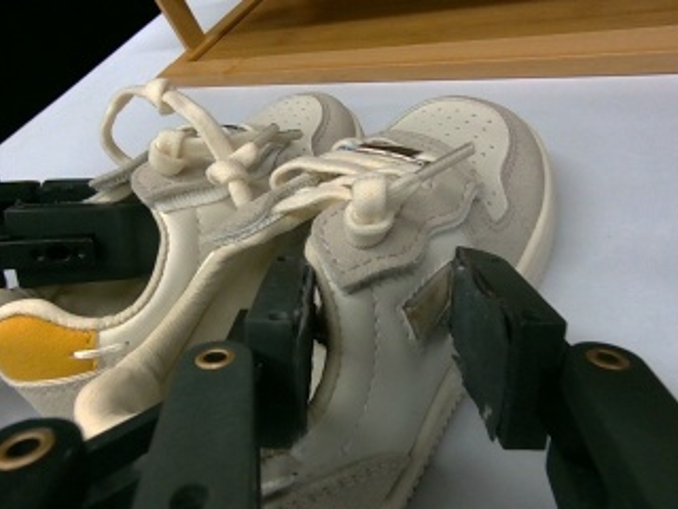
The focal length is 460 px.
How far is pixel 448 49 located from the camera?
0.235 metres

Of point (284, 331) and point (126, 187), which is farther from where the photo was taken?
point (126, 187)

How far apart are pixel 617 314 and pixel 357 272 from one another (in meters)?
0.089

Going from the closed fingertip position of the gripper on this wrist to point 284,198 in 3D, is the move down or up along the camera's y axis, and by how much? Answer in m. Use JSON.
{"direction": "up", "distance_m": 0.020}

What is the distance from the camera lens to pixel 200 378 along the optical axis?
0.210 ft

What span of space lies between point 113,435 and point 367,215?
0.054 m

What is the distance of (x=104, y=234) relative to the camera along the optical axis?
0.118 metres

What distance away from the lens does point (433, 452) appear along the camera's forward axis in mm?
111

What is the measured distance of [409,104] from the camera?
23.2 cm

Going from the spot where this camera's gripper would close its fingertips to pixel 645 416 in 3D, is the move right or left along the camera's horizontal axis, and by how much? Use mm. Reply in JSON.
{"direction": "right", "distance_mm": 28}

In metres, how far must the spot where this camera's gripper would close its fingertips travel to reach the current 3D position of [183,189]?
0.059

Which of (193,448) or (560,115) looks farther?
(560,115)

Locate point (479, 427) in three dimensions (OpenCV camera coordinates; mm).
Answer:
(33, 40, 107)

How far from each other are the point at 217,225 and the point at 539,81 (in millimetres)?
166

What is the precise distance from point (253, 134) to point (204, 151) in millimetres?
18

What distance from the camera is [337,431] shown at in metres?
0.086

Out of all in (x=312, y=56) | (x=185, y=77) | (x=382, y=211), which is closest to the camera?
(x=382, y=211)

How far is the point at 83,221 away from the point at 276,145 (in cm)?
6.5

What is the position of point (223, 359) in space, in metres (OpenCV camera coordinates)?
(-0.017, 0.016, 0.069)

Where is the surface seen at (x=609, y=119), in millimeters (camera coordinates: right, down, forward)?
(105, -52, 177)

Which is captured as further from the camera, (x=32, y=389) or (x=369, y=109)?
(x=369, y=109)

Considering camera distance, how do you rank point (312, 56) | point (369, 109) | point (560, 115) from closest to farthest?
point (560, 115) < point (369, 109) < point (312, 56)

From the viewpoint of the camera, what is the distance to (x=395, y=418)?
0.297ft

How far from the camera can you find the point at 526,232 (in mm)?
133

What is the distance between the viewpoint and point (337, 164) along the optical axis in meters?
0.118

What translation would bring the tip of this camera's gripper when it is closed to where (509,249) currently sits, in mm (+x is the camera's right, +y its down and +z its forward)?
(37, -8, 15)

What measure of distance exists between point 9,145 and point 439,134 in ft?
1.350
